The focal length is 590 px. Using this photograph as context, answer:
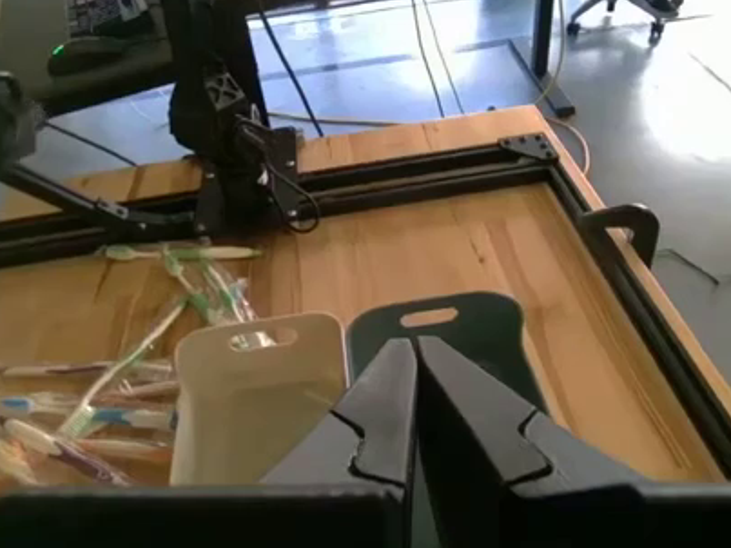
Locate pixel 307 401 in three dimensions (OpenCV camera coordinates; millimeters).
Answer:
(-50, 111, 515)

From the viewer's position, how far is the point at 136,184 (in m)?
0.802

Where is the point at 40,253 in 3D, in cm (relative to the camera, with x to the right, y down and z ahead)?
(-39.0, -2.5, 69.8)

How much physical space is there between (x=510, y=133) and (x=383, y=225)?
9.13 inches

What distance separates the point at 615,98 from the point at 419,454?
266.0 cm

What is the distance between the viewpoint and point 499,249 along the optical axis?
0.630 m

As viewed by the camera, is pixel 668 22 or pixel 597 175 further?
pixel 668 22

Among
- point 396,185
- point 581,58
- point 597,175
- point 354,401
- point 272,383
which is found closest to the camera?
point 354,401

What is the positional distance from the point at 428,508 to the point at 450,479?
0.378 meters

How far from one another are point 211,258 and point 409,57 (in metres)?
2.479

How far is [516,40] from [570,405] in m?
2.756

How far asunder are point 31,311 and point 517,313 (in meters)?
0.516

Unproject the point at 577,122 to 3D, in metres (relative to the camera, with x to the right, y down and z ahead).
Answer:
(0.849, -0.606, 2.318)

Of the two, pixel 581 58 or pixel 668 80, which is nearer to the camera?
pixel 668 80

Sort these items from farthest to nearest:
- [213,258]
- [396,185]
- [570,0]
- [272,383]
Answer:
[570,0] > [396,185] > [213,258] > [272,383]

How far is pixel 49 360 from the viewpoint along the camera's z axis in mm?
585

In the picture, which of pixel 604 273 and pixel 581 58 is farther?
pixel 581 58

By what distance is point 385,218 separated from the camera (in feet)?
2.263

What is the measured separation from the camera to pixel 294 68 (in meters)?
2.909

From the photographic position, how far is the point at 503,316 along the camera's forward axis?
0.479 m

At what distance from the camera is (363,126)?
7.988 ft

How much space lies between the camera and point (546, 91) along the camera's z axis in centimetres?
246.7

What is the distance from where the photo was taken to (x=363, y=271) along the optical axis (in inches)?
24.81
